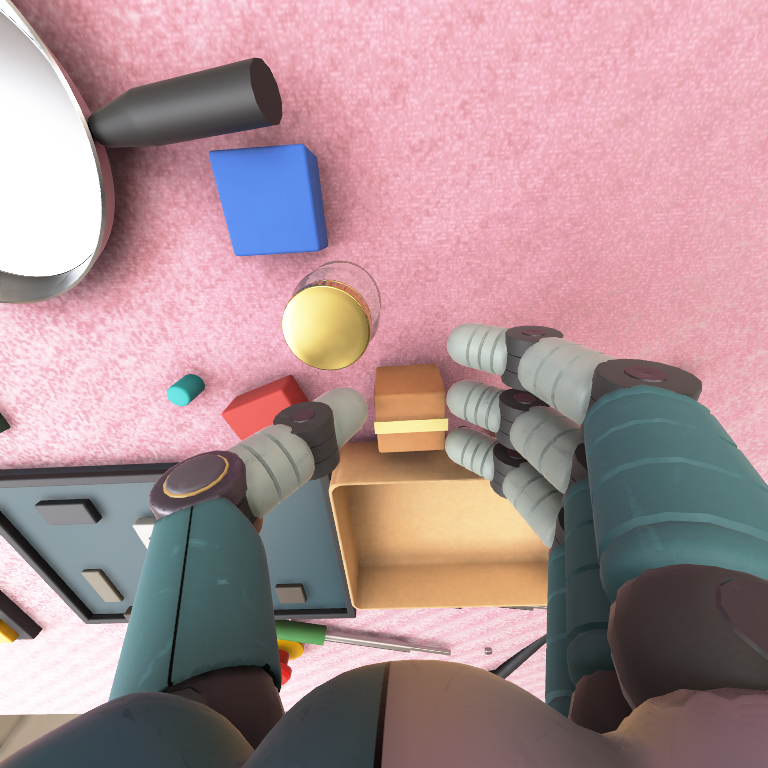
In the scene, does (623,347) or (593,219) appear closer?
(593,219)

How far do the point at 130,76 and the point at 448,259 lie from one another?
0.202m

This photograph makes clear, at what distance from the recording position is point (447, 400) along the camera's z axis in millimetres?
196

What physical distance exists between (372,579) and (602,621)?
0.314 metres

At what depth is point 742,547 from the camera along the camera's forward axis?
0.160 ft

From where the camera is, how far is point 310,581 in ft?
1.183

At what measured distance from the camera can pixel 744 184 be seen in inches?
7.39

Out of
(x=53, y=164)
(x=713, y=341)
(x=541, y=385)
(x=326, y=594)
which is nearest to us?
(x=541, y=385)

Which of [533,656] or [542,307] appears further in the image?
[533,656]

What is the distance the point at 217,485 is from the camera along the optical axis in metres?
0.119

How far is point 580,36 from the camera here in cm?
15.9

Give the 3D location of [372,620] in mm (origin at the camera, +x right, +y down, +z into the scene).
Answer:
(-16, 319, 419)

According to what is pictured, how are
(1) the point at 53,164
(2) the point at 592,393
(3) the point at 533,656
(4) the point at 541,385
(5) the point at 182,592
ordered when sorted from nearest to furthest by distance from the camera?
(5) the point at 182,592 → (2) the point at 592,393 → (4) the point at 541,385 → (1) the point at 53,164 → (3) the point at 533,656

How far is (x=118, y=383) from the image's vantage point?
0.835 feet

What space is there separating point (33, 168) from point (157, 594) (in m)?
0.254

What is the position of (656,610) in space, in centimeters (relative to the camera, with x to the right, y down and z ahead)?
(4.1, 3.4, 4.7)

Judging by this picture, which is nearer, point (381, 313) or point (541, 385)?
point (541, 385)

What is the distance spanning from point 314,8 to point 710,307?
30.6cm

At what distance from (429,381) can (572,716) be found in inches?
6.52

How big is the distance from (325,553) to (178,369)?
0.237m

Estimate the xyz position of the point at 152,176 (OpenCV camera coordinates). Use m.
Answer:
(-0.140, -0.126, 0.188)

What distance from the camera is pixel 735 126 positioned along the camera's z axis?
175 millimetres

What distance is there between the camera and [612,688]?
65 mm
